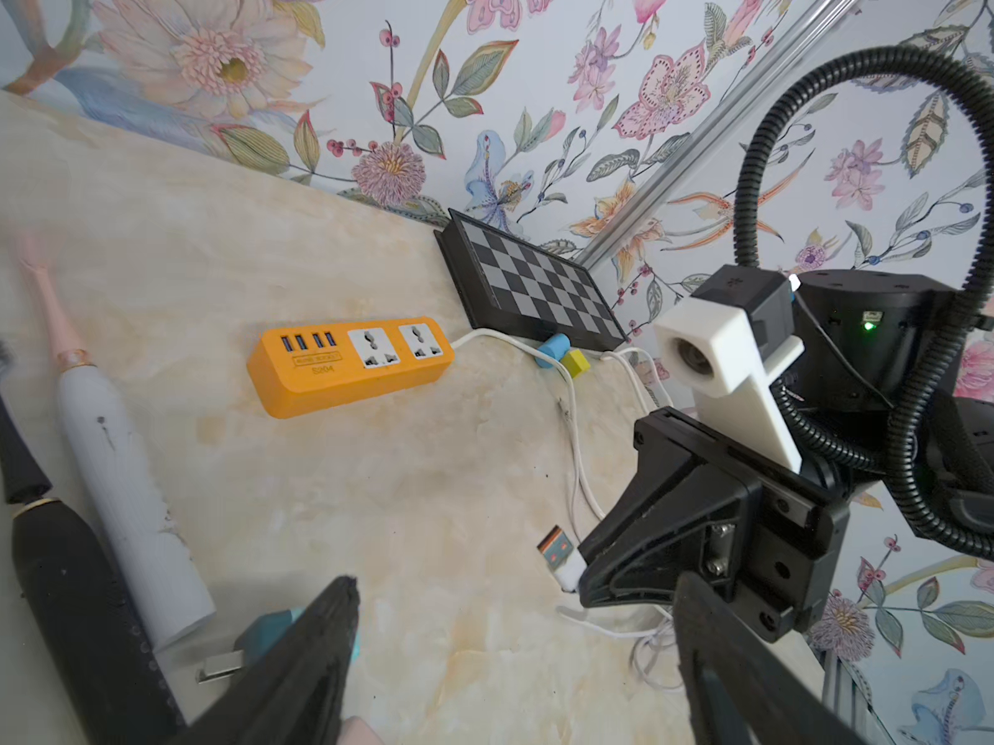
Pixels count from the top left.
the orange power strip longest visible dimension:
15.8cm.
gripper opening for the orange power strip:
5.6cm.
